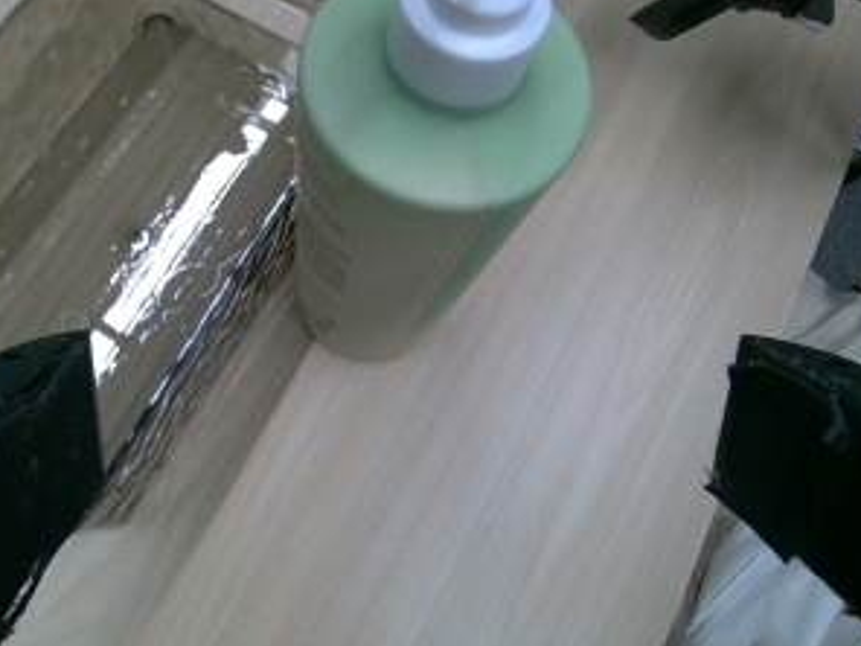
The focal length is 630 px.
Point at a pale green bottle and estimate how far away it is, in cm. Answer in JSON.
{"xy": [443, 65], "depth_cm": 14.0}
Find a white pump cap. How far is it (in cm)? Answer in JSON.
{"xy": [469, 24], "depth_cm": 13.3}
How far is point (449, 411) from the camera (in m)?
0.324
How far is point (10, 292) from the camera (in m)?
0.324
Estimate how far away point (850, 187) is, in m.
1.064
